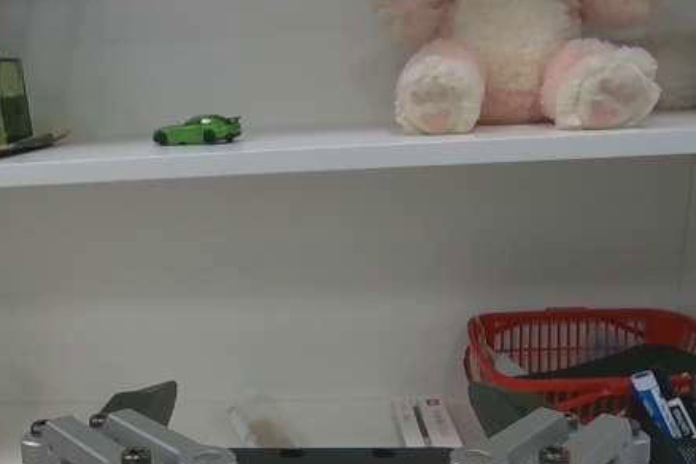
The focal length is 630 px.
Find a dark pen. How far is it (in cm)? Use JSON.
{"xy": [18, 146], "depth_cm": 57.0}
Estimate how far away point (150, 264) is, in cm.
76.5
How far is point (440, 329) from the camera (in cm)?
75.9
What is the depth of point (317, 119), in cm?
70.3
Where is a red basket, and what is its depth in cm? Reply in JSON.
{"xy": [609, 347], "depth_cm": 73.2}
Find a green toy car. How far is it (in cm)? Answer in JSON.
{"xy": [199, 129], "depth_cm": 54.3}
